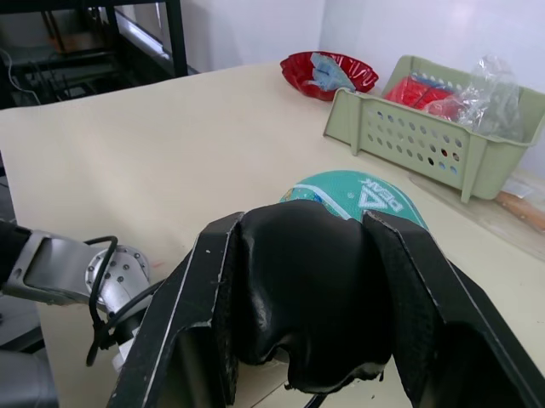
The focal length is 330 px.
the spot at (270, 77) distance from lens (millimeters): 830
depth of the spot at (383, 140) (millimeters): 564
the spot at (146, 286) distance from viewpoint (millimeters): 308
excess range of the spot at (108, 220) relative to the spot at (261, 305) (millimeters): 394
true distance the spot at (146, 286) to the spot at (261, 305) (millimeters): 272
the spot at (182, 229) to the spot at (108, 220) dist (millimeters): 106
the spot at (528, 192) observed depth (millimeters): 522
